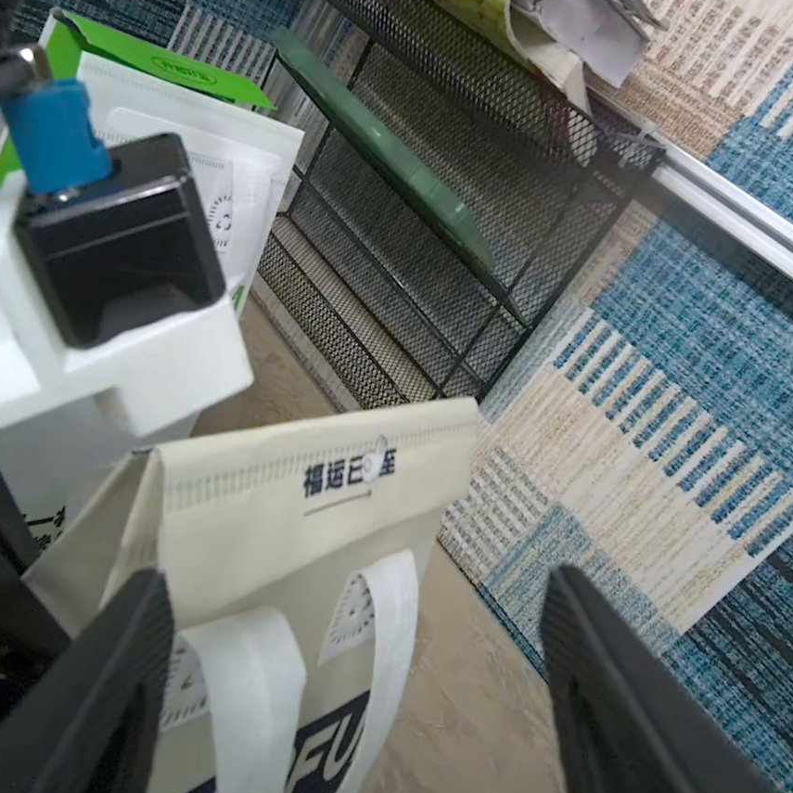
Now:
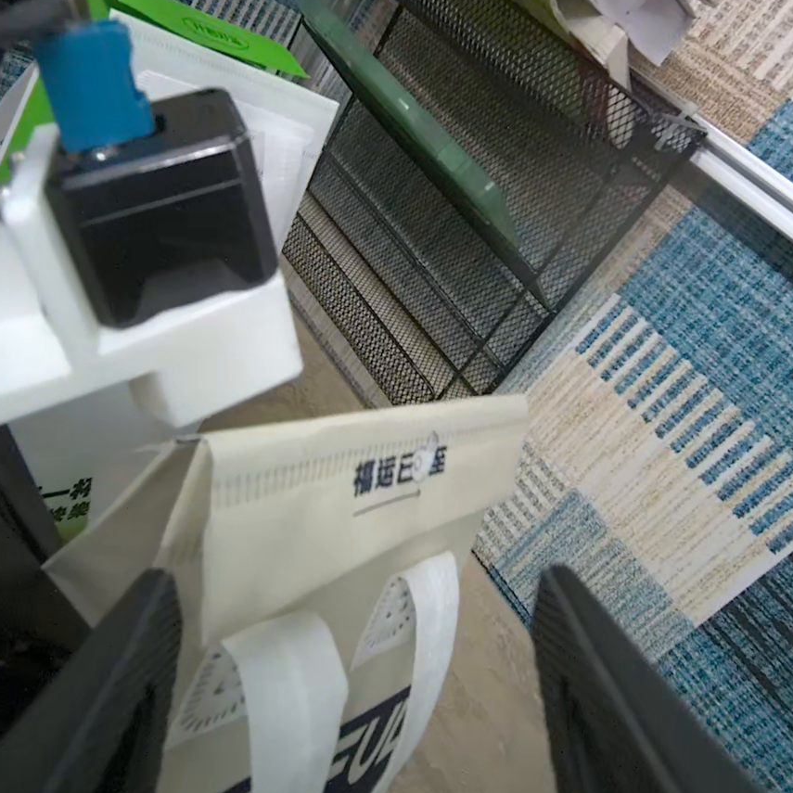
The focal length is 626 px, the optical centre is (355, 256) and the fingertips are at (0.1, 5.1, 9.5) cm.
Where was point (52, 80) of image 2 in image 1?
[18, 134]
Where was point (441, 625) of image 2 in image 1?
[400, 619]
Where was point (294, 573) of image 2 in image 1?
[247, 569]
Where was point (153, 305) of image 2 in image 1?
[113, 327]
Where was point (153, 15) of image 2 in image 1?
[125, 56]
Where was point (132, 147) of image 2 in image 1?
[91, 188]
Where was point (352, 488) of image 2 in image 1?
[302, 489]
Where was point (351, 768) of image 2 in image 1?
[325, 765]
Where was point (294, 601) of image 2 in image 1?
[248, 596]
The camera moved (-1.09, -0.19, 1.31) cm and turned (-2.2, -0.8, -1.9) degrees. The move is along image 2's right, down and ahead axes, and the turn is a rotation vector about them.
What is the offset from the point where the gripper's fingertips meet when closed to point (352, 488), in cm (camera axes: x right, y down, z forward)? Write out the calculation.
Match in image 1: (302, 489)
Lens distortion: small
Corrected for the turn = (302, 489) rotated by (2.2, 0.8, 1.9) degrees = (304, 460)
Parallax in x = 304 - 352 = -48 px
Pixels from centre = 304 - 355 = -51 px
Depth = (focal length * move right - pixels from centre * move ahead) / parallax = (626 * (-1.09) - (-51) * 1.31) / (-48) = (-682.34 - (-66.81)) / (-48) = -615.53 / (-48) = 12.8 cm
Right of the camera ≈ -0.1 cm
Down from the camera ≈ 4.4 cm
Offset = (right, down, depth) - fingertips = (-0.1, 4.4, 12.8) - (0.1, 5.1, 9.5) = (-0.2, -0.7, 3.3) cm
Would the fingertips close on that exact spot? no
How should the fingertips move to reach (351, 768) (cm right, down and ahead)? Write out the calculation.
Match in image 1: (325, 765)
Lens distortion: small
Corrected for the turn = (325, 765) rotated by (2.2, 0.8, 1.9) degrees = (319, 725)
Parallax in y = 725 - 768 = -43 px
Pixels from centre = 725 - 256 = 469 px
Depth = (focal length * move down - pixels from centre * move ahead) / parallax = (626 * (-0.19) - 469 * 1.31) / (-43) = (-118.94 - 614.39) / (-43) = -733.33 / (-43) = 17.1 cm
Right of the camera ≈ -0.1 cm
Down from the camera ≈ 13.1 cm
Offset = (right, down, depth) - fingertips = (-0.1, 13.1, 17.1) - (0.1, 5.1, 9.5) = (-0.2, 8.0, 7.6) cm
Would the fingertips close on that exact spot? no
